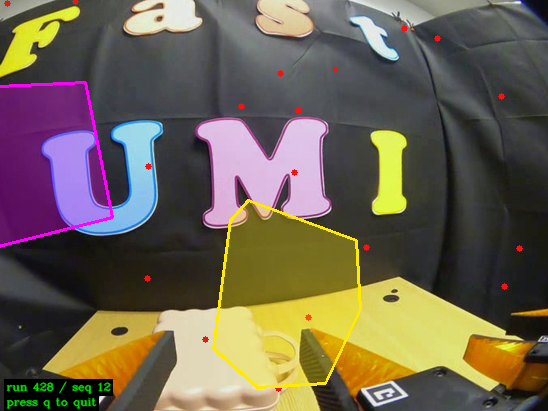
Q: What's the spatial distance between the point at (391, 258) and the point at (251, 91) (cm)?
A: 76.4 centimeters
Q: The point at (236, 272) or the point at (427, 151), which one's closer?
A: The point at (236, 272)
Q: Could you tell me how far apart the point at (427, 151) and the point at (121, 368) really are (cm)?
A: 106.9 centimeters
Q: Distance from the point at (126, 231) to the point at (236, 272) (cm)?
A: 32.8 centimeters
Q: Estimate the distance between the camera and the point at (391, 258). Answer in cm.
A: 86.2 centimeters
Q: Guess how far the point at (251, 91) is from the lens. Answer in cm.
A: 63.4 centimeters
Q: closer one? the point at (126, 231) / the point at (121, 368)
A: The point at (121, 368)
